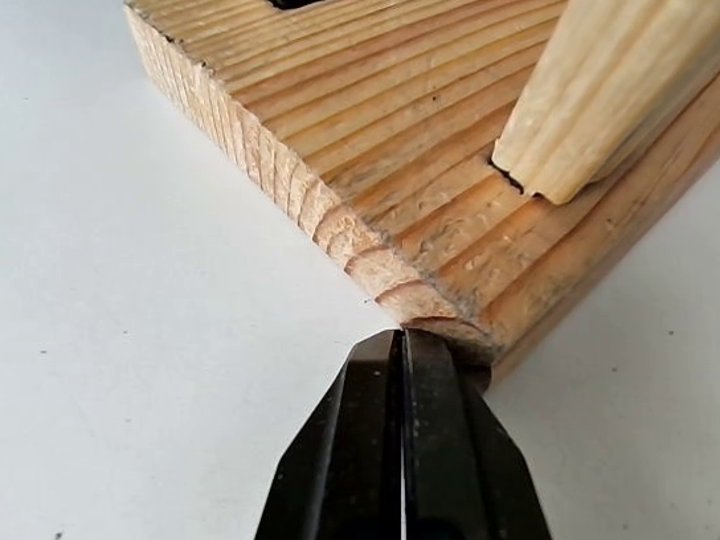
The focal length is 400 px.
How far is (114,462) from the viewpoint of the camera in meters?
0.086

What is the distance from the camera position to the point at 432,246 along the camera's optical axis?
90mm

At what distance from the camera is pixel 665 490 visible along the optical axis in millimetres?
81

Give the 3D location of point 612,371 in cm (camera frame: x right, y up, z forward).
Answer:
(6.5, -2.6, 9.7)

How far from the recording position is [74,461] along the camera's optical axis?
8.7cm

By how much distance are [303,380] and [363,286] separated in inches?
1.17

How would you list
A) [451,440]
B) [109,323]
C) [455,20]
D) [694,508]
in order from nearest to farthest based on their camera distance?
[451,440] → [694,508] → [109,323] → [455,20]

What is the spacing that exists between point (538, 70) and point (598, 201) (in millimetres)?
36

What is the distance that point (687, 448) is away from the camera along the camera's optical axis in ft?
0.285

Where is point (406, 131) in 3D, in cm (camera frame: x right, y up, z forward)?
(1.3, 3.6, 11.0)

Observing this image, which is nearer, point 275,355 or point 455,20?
point 275,355

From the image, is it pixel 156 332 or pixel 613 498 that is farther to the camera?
pixel 156 332

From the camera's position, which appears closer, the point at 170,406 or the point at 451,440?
the point at 451,440

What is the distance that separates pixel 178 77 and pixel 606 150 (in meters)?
0.128

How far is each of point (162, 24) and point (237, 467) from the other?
13.2cm

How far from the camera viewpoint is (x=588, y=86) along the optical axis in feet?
0.273

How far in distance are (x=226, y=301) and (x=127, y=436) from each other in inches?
1.49

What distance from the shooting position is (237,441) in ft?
0.291

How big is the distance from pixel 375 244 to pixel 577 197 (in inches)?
2.15

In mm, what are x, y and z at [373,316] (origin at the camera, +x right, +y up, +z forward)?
(4, -12, 104)

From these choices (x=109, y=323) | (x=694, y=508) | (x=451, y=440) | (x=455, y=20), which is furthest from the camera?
(x=455, y=20)

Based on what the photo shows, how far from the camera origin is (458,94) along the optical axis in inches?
4.82

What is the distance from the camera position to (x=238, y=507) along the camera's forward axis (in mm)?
80
